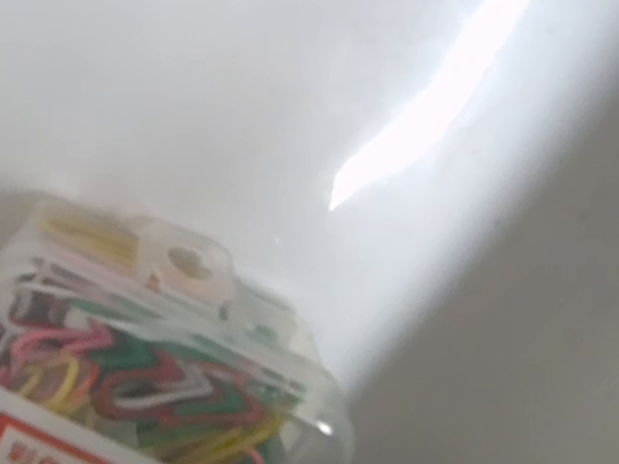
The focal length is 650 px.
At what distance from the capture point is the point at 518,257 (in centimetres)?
11.7

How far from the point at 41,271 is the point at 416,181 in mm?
58

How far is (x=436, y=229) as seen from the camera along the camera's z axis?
4.47 inches

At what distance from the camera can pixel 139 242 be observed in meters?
0.099

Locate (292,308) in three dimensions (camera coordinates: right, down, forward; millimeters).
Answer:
(-4, 12, 114)

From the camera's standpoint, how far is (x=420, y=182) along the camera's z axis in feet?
0.361

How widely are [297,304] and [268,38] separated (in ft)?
0.138

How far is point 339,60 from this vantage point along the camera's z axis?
0.324ft

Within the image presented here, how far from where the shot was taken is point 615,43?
0.341ft

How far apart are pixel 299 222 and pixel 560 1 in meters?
0.044

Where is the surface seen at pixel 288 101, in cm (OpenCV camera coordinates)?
(-0.4, -1.8, 10.0)

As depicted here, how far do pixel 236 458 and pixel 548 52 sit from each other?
0.067m

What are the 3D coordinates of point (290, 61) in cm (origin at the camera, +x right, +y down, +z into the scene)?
(-0.3, -2.3, 9.7)

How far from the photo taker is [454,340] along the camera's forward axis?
0.401ft

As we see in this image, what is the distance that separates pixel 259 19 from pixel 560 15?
0.128ft

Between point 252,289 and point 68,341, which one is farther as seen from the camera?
point 252,289

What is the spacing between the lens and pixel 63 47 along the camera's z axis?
88 millimetres

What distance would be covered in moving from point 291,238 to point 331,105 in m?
0.021

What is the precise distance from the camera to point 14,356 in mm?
82
